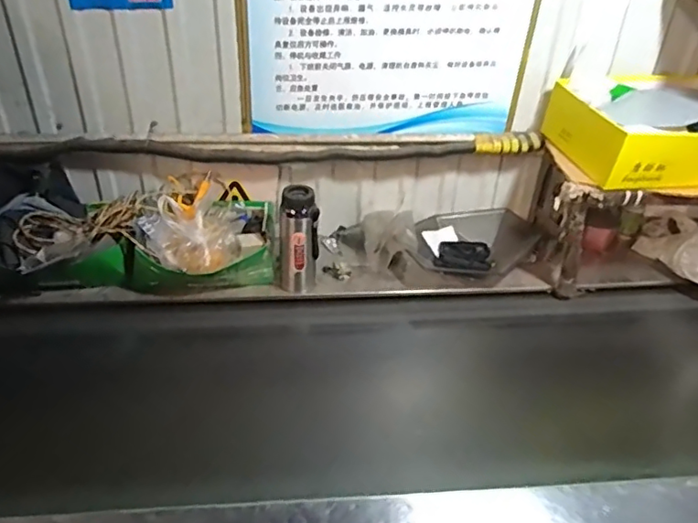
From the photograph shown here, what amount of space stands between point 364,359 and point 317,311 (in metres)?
0.153

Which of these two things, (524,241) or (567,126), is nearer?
(567,126)

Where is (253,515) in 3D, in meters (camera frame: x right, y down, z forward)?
(-0.134, 0.349, 0.772)

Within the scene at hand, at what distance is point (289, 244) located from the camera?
1.208 meters

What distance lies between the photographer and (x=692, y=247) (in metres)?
1.293

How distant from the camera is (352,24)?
114.6 centimetres

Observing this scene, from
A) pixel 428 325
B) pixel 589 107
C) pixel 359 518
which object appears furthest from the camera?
pixel 428 325

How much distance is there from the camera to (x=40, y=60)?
132.0 centimetres

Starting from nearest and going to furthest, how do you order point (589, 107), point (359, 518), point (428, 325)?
point (359, 518)
point (589, 107)
point (428, 325)

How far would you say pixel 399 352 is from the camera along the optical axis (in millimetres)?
1246

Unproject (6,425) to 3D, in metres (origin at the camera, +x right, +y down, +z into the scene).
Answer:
(-0.691, 0.331, 1.075)

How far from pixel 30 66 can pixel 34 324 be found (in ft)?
2.276

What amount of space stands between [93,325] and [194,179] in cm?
43.5

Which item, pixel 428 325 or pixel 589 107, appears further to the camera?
pixel 428 325

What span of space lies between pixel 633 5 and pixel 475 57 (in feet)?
1.081

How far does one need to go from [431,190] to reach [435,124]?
7.58 inches

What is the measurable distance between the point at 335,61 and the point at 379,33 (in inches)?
4.37

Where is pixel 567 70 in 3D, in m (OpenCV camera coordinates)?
(0.476, -0.422, 1.257)

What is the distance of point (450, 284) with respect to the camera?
132.8 centimetres

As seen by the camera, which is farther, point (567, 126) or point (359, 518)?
point (567, 126)

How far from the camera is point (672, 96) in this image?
49.09 inches

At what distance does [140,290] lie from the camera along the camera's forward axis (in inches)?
50.67

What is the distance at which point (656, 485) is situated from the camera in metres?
0.891
